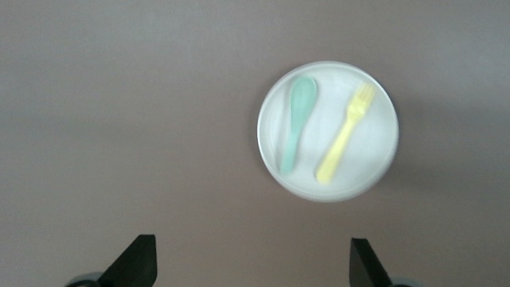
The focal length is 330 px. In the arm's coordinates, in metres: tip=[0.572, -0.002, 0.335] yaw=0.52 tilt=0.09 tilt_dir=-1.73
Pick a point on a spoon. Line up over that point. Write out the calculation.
Spoon: at (304, 86)
Where the gripper would land: (280, 137)
Error right in the image ≈ 0.035 m
Error up in the image ≈ 0.076 m
Image right, in the arm's axes = (cos(yaw), sin(yaw)) = (cos(0.52), sin(0.52)) = (0.868, 0.497)
Image up, in the arm's axes = (-sin(yaw), cos(yaw)) = (-0.497, 0.868)
Move = error right × image right + error up × image up = 0.035 × (0.868, 0.497) + 0.076 × (-0.497, 0.868) = (-0.007, 0.083) m
New position = tip + move = (0.572, -0.002) + (-0.007, 0.083) = (0.565, 0.081) m
Distance to move = √((-0.007)² + 0.083²) = 0.083 m
Lined up already (within 0.02 m)? 0.083 ≥ 0.02, so no
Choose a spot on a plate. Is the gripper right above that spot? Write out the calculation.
Plate: at (370, 149)
Where the gripper would land: (280, 137)
Error right in the image ≈ 0.133 m
Error up in the image ≈ -0.020 m
Image right, in the arm's axes = (cos(yaw), sin(yaw)) = (cos(0.52), sin(0.52)) = (0.868, 0.497)
Image up, in the arm's axes = (-sin(yaw), cos(yaw)) = (-0.497, 0.868)
Move = error right × image right + error up × image up = 0.133 × (0.868, 0.497) + (-0.020) × (-0.497, 0.868) = (0.125, 0.049) m
New position = tip + move = (0.572, -0.002) + (0.125, 0.049) = (0.697, 0.047) m
Distance to move = √(0.125² + 0.049²) = 0.134 m
Lined up (within 0.02 m)? 0.134 ≥ 0.02, so no
